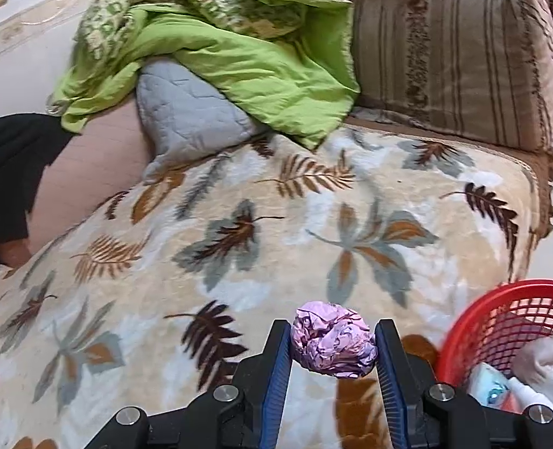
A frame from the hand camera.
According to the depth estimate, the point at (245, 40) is 67.0 cm from the camera.
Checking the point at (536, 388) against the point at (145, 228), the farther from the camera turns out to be the point at (145, 228).
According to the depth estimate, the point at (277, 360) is 9.5 cm from the camera.
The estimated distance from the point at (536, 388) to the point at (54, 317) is 58.8 cm.
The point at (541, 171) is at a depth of 43.2 cm.
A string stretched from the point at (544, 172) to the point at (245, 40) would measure 67.4 cm.
